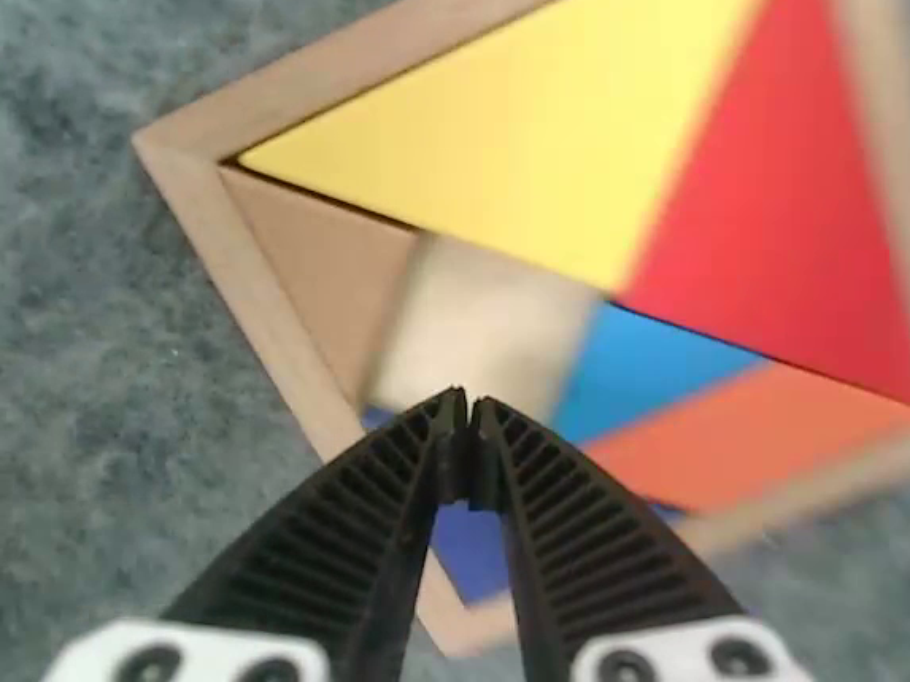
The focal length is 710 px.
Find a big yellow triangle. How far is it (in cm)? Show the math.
Location: (534, 142)
Opposite edges: (510, 22), (628, 267)
Span in the image = √((628 − 510)² + (267 − 22)²) = 272 px
Actual span ≈ 4.7 cm
Depth = focal length × actual span / span in the image = 710 × 4.7 / 272 = 12.3 cm
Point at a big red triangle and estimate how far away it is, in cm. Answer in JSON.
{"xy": [767, 259], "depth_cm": 13.2}
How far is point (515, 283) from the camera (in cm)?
13.2
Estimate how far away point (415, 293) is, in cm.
13.2
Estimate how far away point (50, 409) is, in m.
0.138
